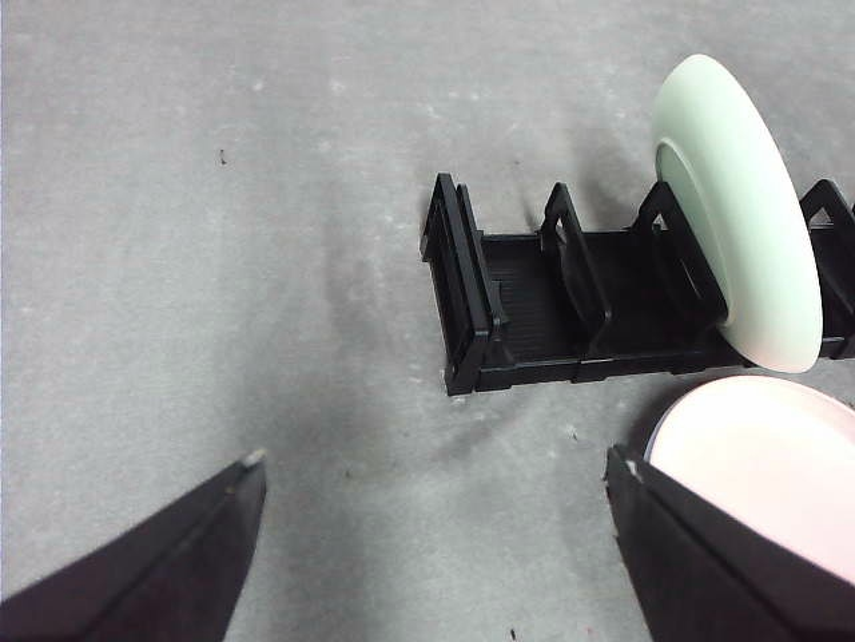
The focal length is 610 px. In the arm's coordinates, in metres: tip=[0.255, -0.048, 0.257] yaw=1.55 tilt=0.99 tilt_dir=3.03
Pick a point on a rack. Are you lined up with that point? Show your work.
Rack: pixel (563, 301)
Going straight down, the gripper lands: below the image
Error right in the image ≈ 0.118 m
Error up in the image ≈ 0.216 m
Image right, in the arm's axes = (cos(yaw), sin(yaw)) = (cos(1.55), sin(1.55)) = (0.021, 1.000)
Image up, in the arm's axes = (-sin(yaw), cos(yaw)) = (-1.000, 0.021)
Move = error right × image right + error up × image up = 0.118 × (0.021, 1.000) + 0.216 × (-1.000, 0.021) = (-0.214, 0.123) m
Goal = tip + move = (0.255, -0.048) + (-0.214, 0.123) = (0.041, 0.075) m
Length of the move = √((-0.214)² + 0.123²) = 0.247 m
Lined up (within 0.02 m)? 0.247 ≥ 0.02, so no
